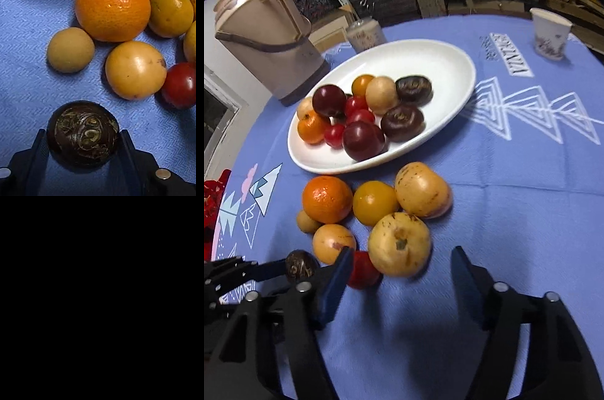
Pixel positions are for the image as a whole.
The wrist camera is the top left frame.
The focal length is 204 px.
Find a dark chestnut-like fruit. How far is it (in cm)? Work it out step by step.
Position in the image: (83, 134)
Endpoints: (47, 127), (116, 140)
Span in pixels = sqrt((116 - 47)^2 + (140 - 127)^2) = 70 px
Real span: about 4.0 cm
Depth = focal length * real span / span in pixels = 204 * 4.0 / 70 = 11.7 cm
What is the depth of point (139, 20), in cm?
10.9
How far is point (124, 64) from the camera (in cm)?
11.8
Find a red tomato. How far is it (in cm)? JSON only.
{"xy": [182, 85], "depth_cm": 12.2}
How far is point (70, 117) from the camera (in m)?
0.112
